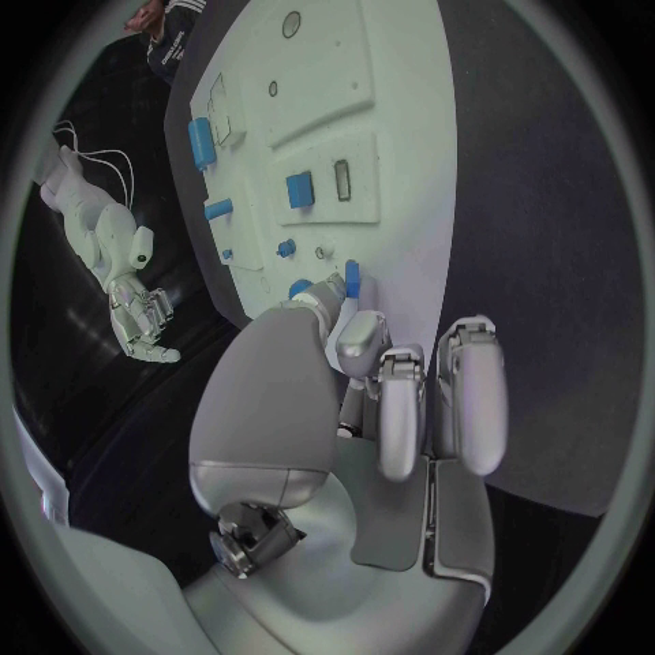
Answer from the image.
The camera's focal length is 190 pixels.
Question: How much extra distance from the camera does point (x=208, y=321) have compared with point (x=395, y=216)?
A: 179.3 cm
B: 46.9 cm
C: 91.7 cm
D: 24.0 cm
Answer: C

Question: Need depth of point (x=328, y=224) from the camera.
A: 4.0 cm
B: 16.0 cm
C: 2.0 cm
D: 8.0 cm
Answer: B

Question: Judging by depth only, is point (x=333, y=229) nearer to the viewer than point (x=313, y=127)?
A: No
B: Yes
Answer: A

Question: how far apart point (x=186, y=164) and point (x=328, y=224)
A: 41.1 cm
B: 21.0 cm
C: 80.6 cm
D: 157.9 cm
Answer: A

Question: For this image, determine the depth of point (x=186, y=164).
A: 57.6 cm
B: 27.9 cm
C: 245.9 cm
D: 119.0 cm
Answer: B

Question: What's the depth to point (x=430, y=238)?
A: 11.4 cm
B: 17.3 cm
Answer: A

